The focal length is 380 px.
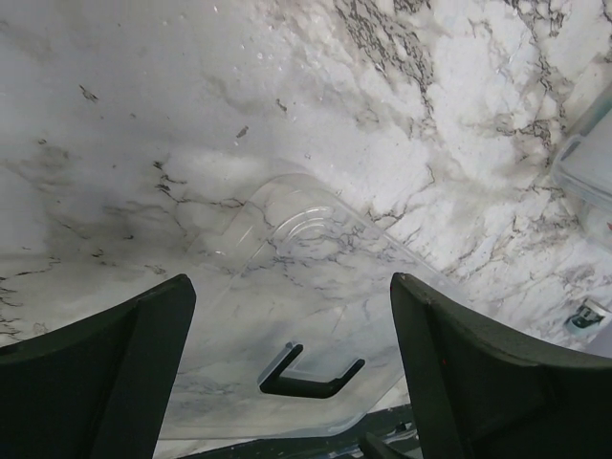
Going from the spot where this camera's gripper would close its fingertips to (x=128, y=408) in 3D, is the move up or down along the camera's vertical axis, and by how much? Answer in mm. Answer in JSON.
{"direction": "down", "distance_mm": 26}

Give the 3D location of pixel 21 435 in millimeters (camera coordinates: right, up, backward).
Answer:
(-48, -34, -62)

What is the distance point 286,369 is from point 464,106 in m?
0.21

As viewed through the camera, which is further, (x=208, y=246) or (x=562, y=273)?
(x=562, y=273)

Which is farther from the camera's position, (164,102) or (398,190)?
(398,190)

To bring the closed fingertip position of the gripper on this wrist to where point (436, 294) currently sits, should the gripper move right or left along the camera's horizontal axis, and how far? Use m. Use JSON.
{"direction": "right", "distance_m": 0.047}

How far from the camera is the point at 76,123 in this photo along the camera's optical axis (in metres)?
0.12

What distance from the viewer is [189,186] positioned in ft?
0.51

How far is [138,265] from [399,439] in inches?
17.51

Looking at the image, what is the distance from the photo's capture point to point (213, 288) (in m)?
0.20

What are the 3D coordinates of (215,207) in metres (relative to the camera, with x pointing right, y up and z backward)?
(-0.042, 0.012, -0.168)

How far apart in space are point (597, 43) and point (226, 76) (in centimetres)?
23.3

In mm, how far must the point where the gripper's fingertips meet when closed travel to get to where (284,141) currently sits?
62

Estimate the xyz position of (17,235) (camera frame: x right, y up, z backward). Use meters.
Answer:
(-0.107, 0.000, -0.136)

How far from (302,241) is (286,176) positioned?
4.3 centimetres

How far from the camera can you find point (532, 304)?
0.44 meters

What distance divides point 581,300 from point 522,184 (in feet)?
1.20

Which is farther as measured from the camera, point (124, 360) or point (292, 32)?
point (292, 32)

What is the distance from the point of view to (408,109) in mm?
188

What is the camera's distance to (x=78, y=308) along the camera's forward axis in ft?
0.54

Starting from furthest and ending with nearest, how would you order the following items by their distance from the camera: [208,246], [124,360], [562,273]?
1. [562,273]
2. [208,246]
3. [124,360]

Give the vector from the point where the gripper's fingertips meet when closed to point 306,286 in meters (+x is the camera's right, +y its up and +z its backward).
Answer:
(0.005, -0.013, -0.079)

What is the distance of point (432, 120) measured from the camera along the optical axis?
0.655 feet

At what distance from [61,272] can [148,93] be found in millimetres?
81

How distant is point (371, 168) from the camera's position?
19.9 centimetres

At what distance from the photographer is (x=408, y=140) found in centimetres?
19.9

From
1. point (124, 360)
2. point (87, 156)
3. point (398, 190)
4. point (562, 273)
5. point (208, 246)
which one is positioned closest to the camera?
point (124, 360)
